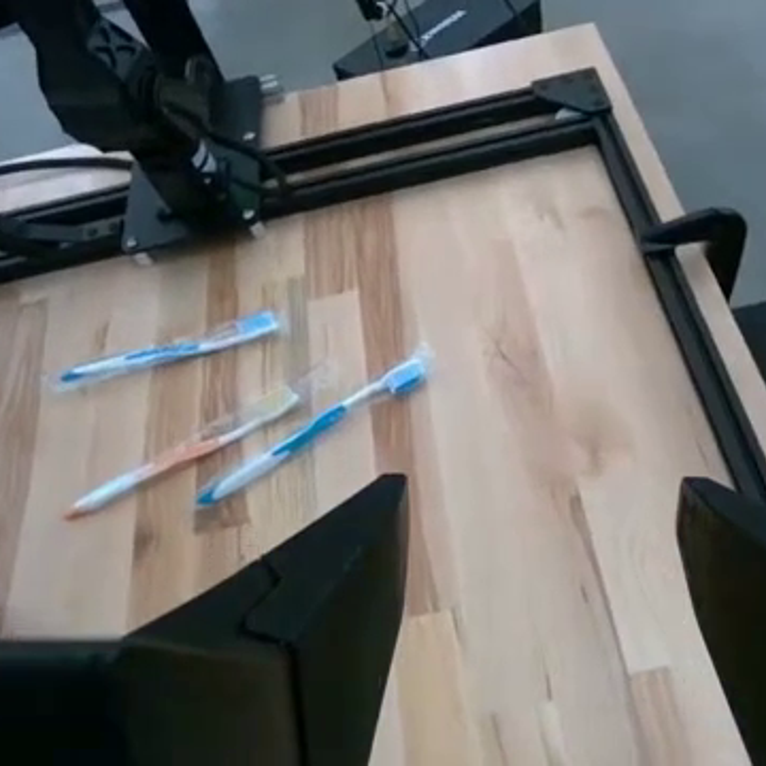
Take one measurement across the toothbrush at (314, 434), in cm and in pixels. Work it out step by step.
Physical span ≈ 19.0 cm
Opposite edges: (200, 507), (428, 362)
Span in pixels = √((428 - 200)² + (507 - 362)²) = 270 px
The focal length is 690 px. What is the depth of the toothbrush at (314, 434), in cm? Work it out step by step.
Depth = focal length × physical span / span in pixels = 690 × 19.0 / 270 = 48.6 cm
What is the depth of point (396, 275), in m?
0.568
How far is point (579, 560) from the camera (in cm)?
42.7
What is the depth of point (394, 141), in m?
0.638
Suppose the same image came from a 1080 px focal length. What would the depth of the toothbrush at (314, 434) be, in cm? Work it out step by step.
Depth = focal length × physical span / span in pixels = 1080 × 19.0 / 270 = 76.0 cm
